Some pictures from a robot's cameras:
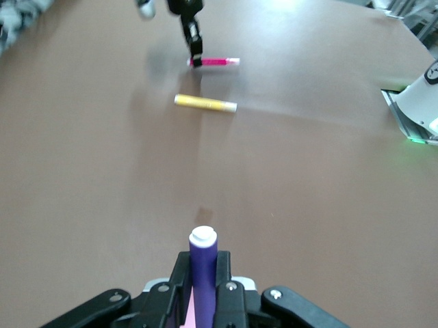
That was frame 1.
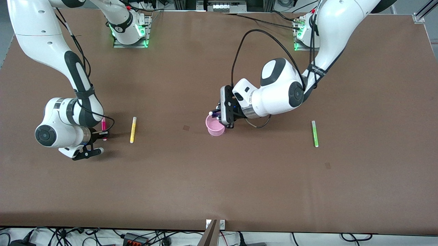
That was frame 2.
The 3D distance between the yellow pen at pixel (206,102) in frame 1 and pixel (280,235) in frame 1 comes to 32.4 cm.
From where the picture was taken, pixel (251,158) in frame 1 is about 52.7 cm away.
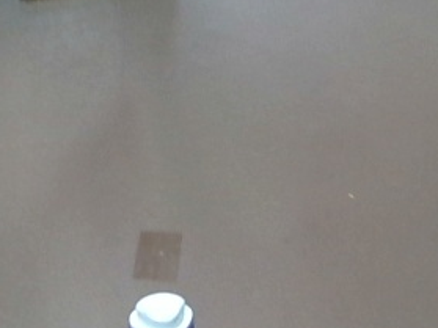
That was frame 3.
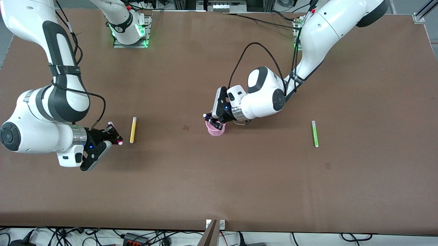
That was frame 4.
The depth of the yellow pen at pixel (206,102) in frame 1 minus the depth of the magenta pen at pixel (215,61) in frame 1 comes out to -9.5 cm.
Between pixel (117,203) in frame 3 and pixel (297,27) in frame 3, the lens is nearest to pixel (117,203) in frame 3.
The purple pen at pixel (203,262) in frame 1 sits 14.2 cm from the camera.
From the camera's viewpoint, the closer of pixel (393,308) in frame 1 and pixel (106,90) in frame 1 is pixel (393,308) in frame 1.
